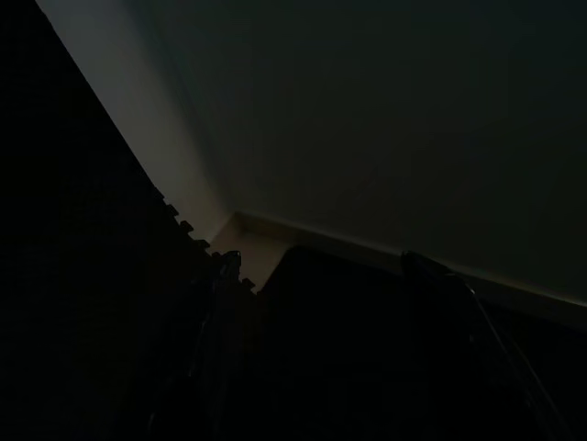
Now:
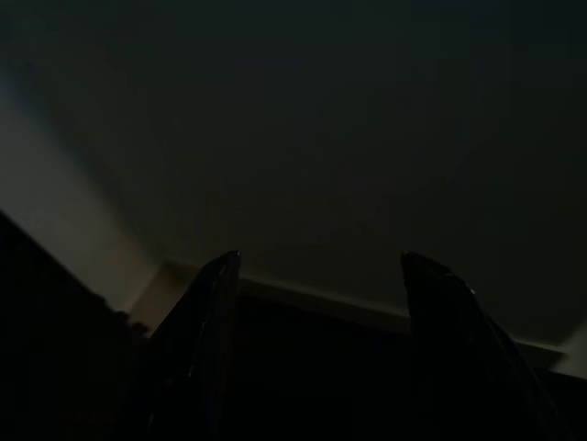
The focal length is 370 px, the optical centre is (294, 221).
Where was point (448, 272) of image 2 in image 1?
on the gripper
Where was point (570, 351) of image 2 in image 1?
out of view
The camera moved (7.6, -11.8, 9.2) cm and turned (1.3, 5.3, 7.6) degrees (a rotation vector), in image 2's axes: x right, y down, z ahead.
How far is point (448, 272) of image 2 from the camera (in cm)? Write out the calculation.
Match in image 1: it moves with the camera, so can't triangulate
Estimated depth: about 9.1 cm
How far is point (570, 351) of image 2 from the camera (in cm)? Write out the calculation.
Match in image 1: out of view, so can't triangulate
Estimated depth: about 67.1 cm
